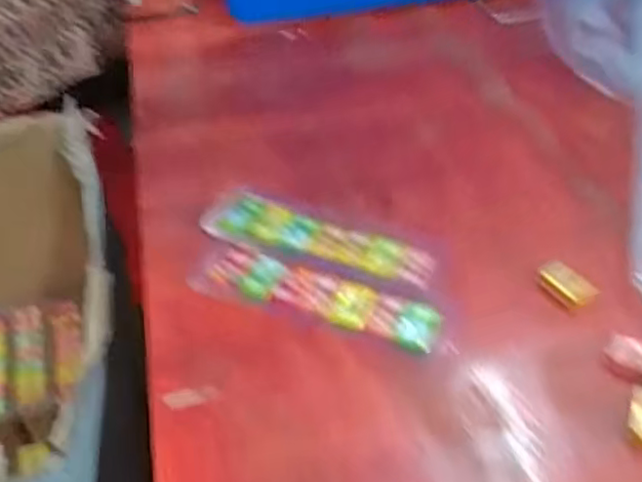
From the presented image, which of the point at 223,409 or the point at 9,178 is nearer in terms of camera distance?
the point at 223,409

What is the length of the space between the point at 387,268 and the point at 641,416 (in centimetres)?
13.7

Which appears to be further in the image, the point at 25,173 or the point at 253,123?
the point at 25,173

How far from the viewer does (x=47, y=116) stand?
608 millimetres

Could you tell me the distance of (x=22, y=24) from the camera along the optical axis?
0.80 m

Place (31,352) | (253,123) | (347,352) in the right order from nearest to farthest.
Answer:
1. (347,352)
2. (253,123)
3. (31,352)

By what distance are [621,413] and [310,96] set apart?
0.33 meters

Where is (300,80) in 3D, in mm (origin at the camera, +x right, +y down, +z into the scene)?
(-17, -130, 540)

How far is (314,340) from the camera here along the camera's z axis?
0.33 meters

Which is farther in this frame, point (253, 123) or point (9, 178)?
point (9, 178)

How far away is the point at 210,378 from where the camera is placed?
1.021 feet

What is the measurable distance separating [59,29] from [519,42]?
551mm

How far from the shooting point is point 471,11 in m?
0.61

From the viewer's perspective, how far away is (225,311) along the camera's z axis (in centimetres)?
33.7

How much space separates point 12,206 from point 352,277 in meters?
0.41

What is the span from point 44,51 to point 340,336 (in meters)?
0.68

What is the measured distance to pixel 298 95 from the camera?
51.4cm

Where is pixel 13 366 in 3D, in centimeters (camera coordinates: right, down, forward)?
(-30.5, 12.4, 65.8)

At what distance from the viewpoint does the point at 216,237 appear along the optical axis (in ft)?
1.23

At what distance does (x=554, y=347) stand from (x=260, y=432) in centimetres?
14.5

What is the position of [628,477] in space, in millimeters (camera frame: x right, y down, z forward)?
(125, 96, 271)

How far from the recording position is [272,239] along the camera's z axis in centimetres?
37.2

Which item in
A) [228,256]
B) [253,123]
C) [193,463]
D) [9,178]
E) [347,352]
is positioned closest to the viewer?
[193,463]
